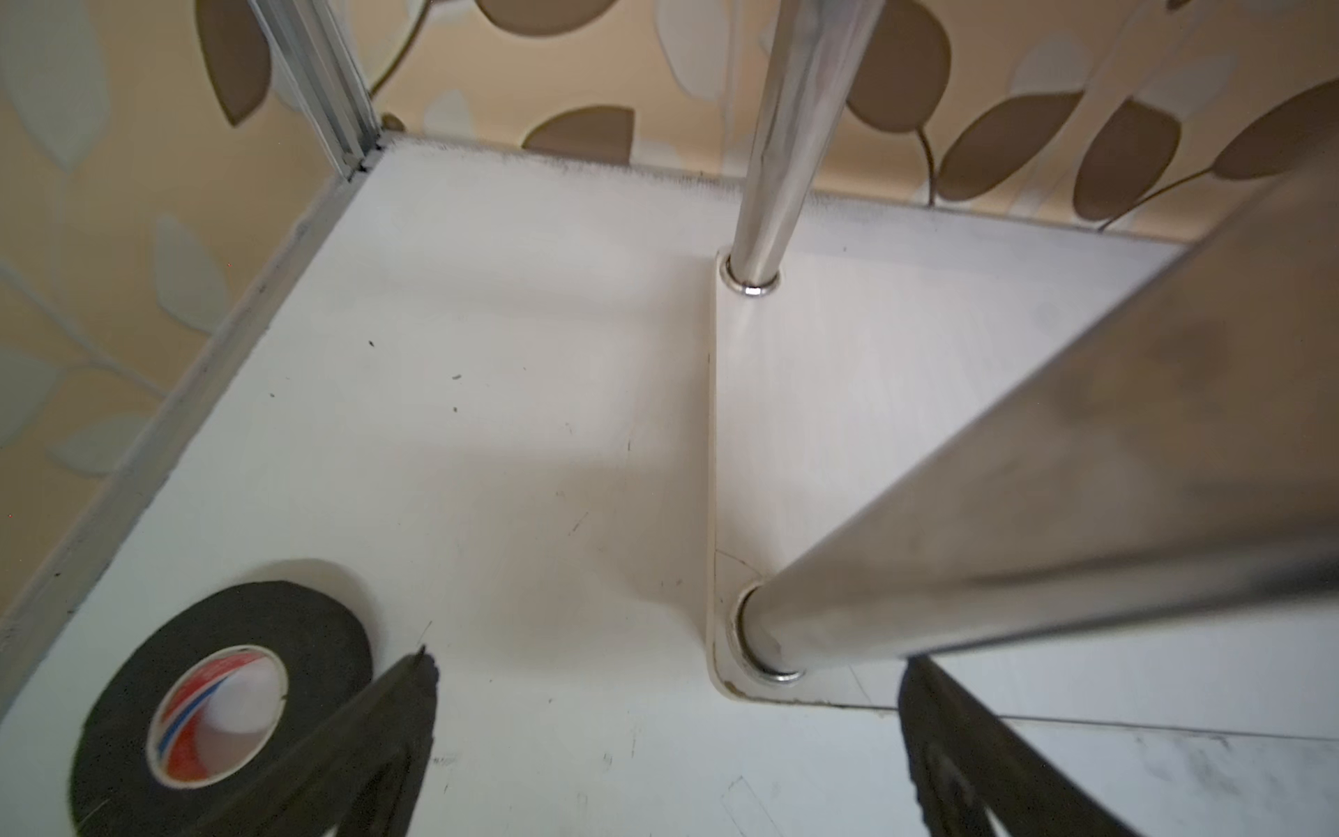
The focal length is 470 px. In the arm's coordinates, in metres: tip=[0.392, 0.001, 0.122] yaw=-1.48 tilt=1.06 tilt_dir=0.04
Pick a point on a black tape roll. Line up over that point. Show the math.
Black tape roll: at (217, 695)
Where the gripper would land: (639, 716)
Gap right in the picture ≈ -0.169 m
Gap up in the picture ≈ 0.005 m
Picture right, in the arm's axes = (cos(yaw), sin(yaw)) = (cos(-1.48), sin(-1.48)) = (0.091, -0.996)
Picture up, in the arm's axes = (-sin(yaw), cos(yaw)) = (0.996, 0.091)
Move = gap right * picture right + gap up * picture up = -0.169 * (0.091, -0.996) + 0.005 * (0.996, 0.091) = (-0.010, 0.169) m
New position = tip + move = (0.392, 0.001) + (-0.010, 0.169) = (0.382, 0.170) m
Distance to move = sqrt((-0.010)^2 + 0.169^2) = 0.169 m
Lined up before moving (within 0.02 m)? 0.169 >= 0.02, so no
